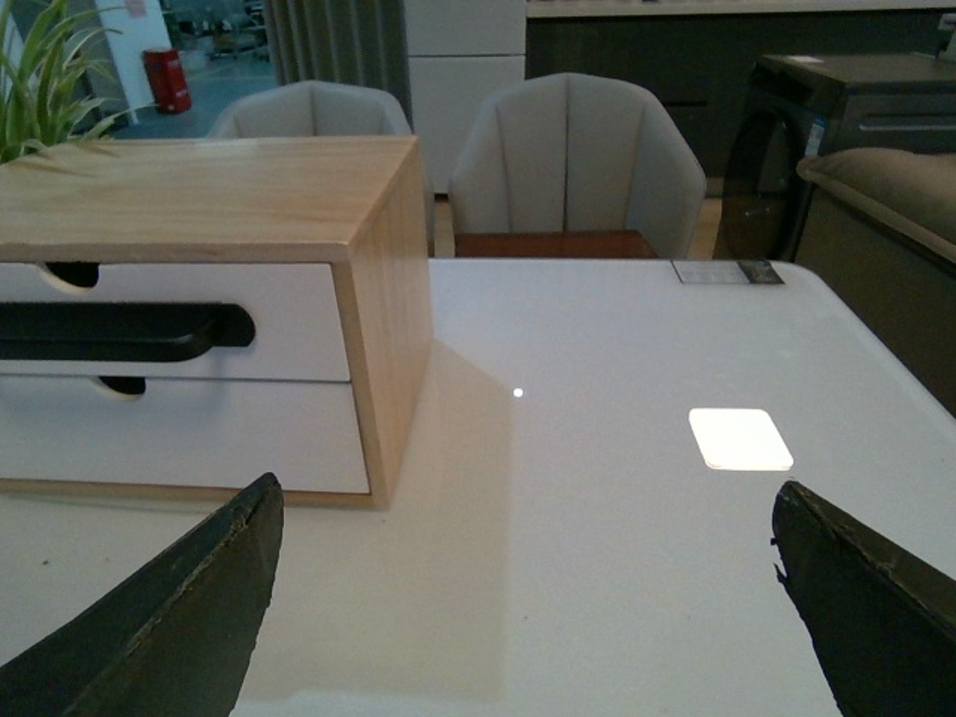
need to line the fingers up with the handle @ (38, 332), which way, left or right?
left
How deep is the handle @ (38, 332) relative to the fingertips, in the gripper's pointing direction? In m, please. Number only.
0.227
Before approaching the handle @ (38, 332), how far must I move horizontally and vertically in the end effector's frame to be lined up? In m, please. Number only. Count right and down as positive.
-0.263, 0.084
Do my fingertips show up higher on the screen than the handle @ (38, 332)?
no
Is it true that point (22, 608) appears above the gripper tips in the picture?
no
